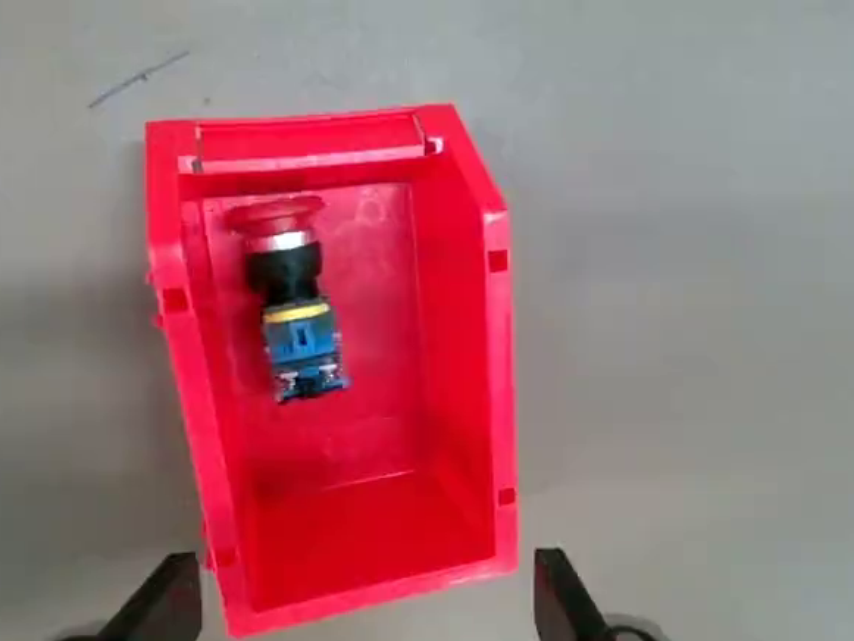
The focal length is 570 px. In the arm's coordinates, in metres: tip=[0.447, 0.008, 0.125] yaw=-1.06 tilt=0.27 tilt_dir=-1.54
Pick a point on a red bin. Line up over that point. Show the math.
Red bin: pixel (466, 366)
Going straight down, the gripper lands at: (325, 417)
Offset right in the picture ≈ 0.049 m
Offset up in the picture ≈ 0.034 m
Picture right, in the arm's axes = (cos(yaw), sin(yaw)) = (cos(-1.06), sin(-1.06)) = (0.489, -0.872)
Picture up, in the arm's axes = (-sin(yaw), cos(yaw)) = (0.872, 0.489)
Move = offset right × picture right + offset up × picture up = 0.049 × (0.489, -0.872) + 0.034 × (0.872, 0.489) = (0.054, -0.026) m
New position = tip + move = (0.447, 0.008) + (0.054, -0.026) = (0.501, -0.018) m
Length of the move = √(0.054² + (-0.026)²) = 0.060 m
Lined up before the move (within 0.02 m)? 0.060 ≥ 0.02, so no
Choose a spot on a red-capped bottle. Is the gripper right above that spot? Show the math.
Red-capped bottle: pixel (291, 313)
Going straight down, the gripper lands at: (325, 417)
Offset right in the picture ≈ -0.014 m
Offset up in the picture ≈ 0.053 m
Picture right, in the arm's axes = (cos(yaw), sin(yaw)) = (cos(-1.06), sin(-1.06)) = (0.489, -0.872)
Picture up, in the arm's axes = (-sin(yaw), cos(yaw)) = (0.872, 0.489)
Move = offset right × picture right + offset up × picture up = -0.014 × (0.489, -0.872) + 0.053 × (0.872, 0.489) = (0.039, 0.038) m
New position = tip + move = (0.447, 0.008) + (0.039, 0.038) = (0.486, 0.046) m
Length of the move = √(0.039² + 0.038²) = 0.054 m
Lined up (within 0.02 m)? 0.054 ≥ 0.02, so no
